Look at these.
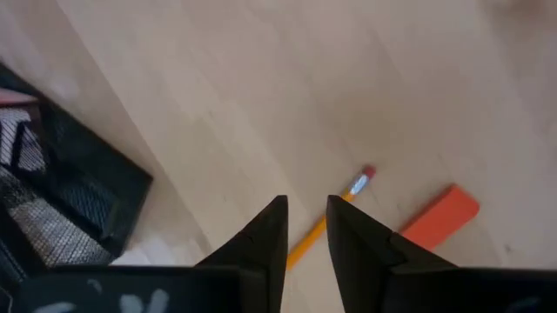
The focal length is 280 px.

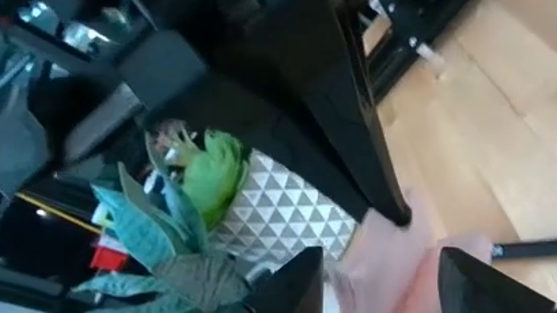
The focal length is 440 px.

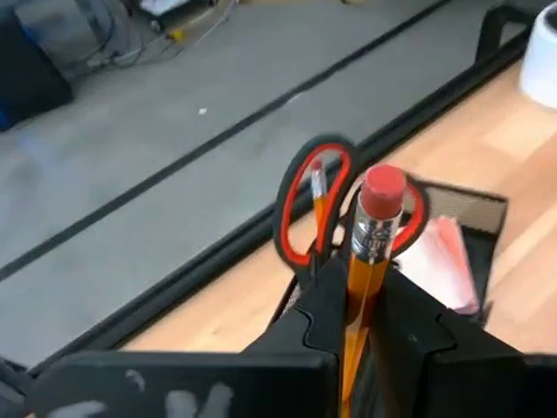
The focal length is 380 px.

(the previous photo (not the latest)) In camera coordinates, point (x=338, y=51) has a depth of 0.121 metres.
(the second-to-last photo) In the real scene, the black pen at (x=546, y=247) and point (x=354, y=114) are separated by 0.183 metres, point to point.
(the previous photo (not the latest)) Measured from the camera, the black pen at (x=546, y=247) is 0.236 metres away.
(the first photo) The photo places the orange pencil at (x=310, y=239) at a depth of 0.207 metres.
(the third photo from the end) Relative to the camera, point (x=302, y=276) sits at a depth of 0.219 metres.
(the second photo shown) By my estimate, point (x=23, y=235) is 4.010 metres from the camera.
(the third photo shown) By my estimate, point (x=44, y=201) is 1.857 metres from the camera.
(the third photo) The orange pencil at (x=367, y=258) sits 0.074 metres from the camera.
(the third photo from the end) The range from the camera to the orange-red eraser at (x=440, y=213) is 0.169 metres.
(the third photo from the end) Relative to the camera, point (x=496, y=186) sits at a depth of 0.159 metres.
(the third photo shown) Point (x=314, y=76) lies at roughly 2.037 metres from the camera.
